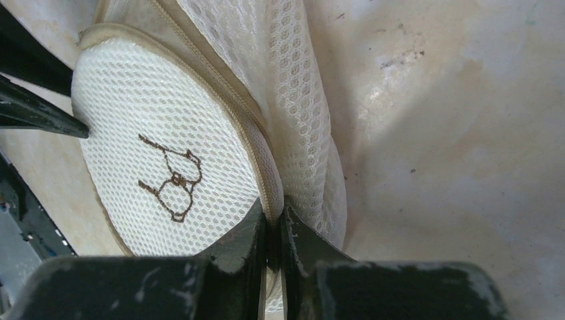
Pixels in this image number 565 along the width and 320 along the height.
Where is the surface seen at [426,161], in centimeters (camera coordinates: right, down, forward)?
(5.5, 0.0, 10.9)

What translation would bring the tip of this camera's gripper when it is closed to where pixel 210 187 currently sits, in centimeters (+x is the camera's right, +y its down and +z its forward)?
(-3.5, -0.7, 0.5)

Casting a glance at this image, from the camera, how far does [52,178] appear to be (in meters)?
0.33

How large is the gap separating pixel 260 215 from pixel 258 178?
0.02 m

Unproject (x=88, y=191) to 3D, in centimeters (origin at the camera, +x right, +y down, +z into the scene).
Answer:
(-19.4, 3.0, 28.6)

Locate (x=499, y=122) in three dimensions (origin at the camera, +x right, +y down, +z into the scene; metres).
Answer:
(0.071, -0.013, 0.093)

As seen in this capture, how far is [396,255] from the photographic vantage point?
12.7 centimetres

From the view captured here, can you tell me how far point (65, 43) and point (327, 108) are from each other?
230 millimetres

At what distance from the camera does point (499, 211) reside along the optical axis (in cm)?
10.1

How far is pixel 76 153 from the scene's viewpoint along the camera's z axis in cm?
27.4

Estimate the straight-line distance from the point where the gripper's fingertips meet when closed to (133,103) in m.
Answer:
0.09

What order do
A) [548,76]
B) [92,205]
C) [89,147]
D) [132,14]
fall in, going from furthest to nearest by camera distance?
1. [92,205]
2. [89,147]
3. [132,14]
4. [548,76]

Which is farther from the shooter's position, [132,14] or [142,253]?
[142,253]

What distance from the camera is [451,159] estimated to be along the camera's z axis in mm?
104

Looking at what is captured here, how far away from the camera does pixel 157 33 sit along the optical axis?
130 mm

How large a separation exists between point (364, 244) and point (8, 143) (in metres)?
0.48

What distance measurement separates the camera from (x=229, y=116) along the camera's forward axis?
122 millimetres

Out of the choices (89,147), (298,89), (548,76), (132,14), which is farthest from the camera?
(89,147)

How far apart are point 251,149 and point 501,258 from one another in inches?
4.03

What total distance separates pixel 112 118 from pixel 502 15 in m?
0.18

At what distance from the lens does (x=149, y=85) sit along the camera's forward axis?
5.55 inches

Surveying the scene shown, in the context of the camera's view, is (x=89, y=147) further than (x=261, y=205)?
Yes

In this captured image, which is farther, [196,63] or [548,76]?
[196,63]

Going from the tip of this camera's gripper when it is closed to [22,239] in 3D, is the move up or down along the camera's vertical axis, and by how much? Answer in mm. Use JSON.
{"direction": "down", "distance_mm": 101}

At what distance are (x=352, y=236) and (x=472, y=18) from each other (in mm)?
96

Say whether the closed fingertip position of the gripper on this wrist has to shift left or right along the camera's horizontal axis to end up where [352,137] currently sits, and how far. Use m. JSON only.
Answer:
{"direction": "right", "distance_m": 0.034}

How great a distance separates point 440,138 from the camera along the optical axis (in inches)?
4.09
